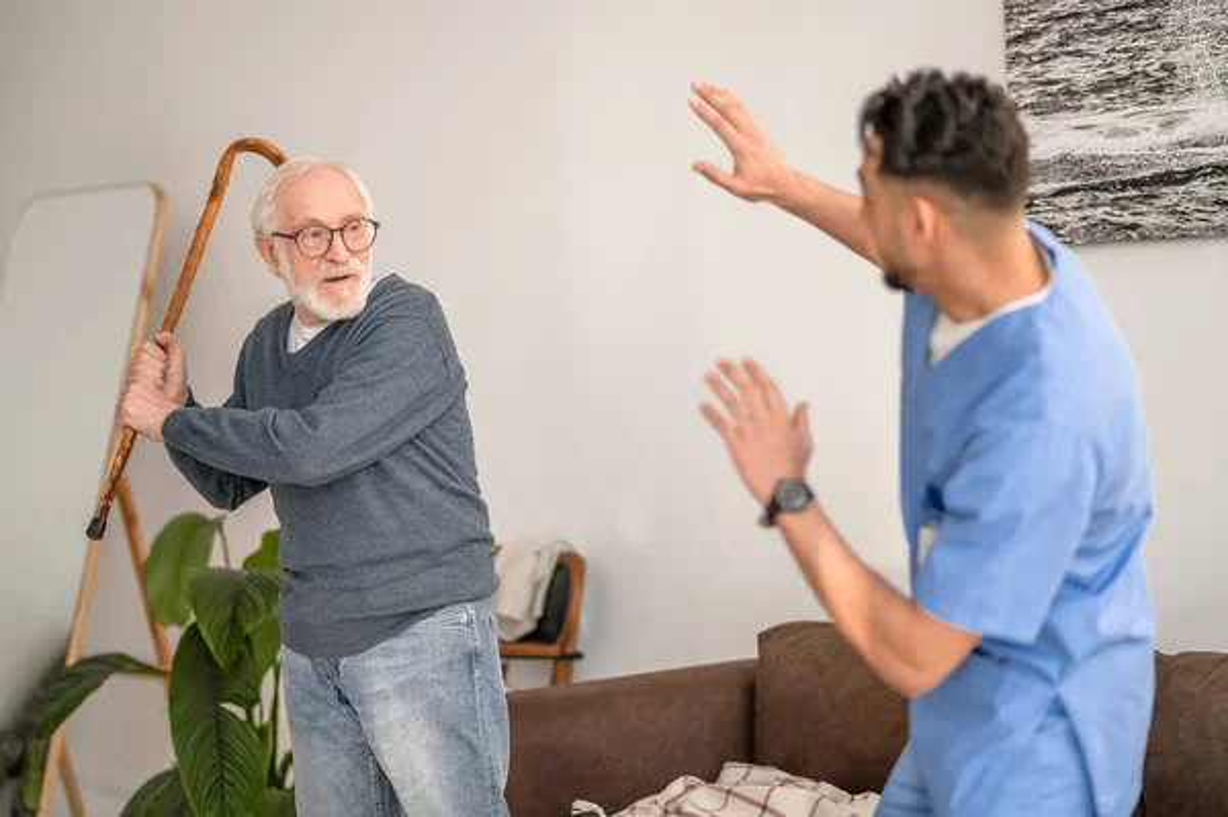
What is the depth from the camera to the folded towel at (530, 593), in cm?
358.4
